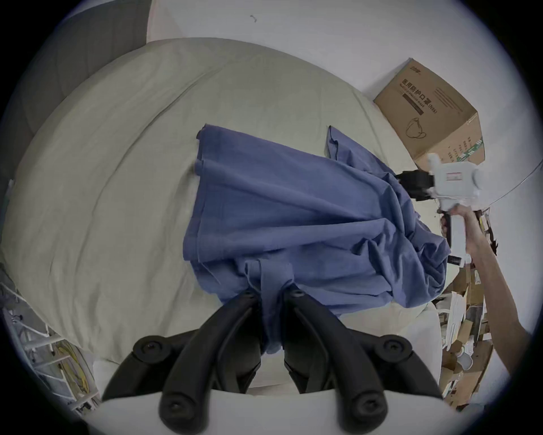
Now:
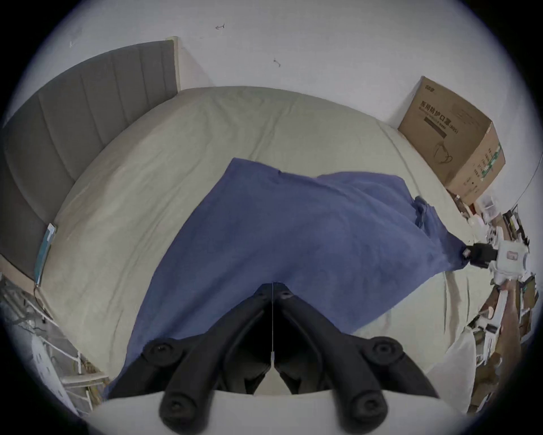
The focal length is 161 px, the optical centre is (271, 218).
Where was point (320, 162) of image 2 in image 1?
[262, 93]
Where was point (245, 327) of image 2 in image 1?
on the gripper
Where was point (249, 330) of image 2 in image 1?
on the gripper
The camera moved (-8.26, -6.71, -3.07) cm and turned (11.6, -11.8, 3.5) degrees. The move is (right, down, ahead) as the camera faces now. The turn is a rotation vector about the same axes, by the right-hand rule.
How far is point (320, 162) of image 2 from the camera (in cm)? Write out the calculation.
In image 1: (262, 93)
Lens distortion: too large to triangulate
Estimated depth ≈ 33.6 cm
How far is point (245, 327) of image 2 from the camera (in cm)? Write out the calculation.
In image 1: it moves with the camera, so can't triangulate
Estimated depth ≈ 6.5 cm
